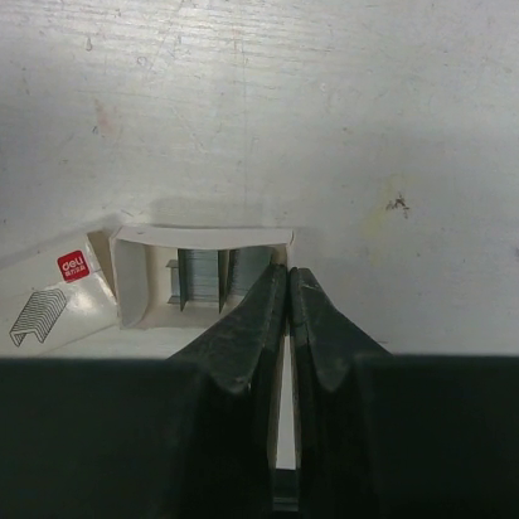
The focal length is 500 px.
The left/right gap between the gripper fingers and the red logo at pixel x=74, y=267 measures 6.7 centimetres left.
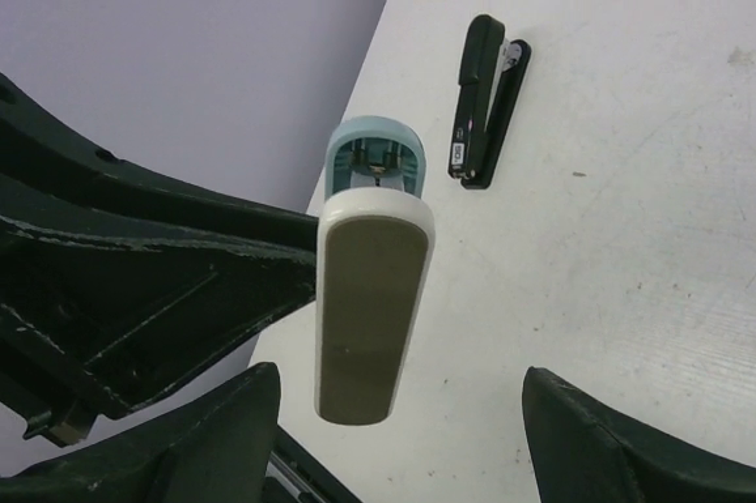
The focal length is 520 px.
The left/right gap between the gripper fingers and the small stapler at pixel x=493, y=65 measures 7.9 centimetres right.
